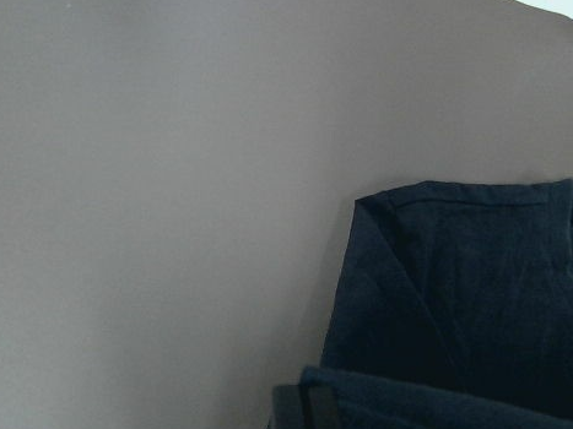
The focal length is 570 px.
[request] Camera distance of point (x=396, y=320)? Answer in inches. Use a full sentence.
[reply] Measured from the camera, point (x=396, y=320) is 13.7 in away.
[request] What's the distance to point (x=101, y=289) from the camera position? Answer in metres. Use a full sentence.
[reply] The camera sees point (x=101, y=289) at a depth of 0.303 m.
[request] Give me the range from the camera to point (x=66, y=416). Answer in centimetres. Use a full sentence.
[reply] Point (x=66, y=416) lies at roughly 27.3 cm from the camera.
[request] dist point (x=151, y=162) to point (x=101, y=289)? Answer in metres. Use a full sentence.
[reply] The distance of point (x=151, y=162) from point (x=101, y=289) is about 0.082 m.
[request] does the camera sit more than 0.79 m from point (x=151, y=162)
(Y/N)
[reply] N
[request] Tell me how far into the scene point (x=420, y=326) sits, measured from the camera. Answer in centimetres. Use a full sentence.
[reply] Point (x=420, y=326) is at a depth of 35.1 cm.
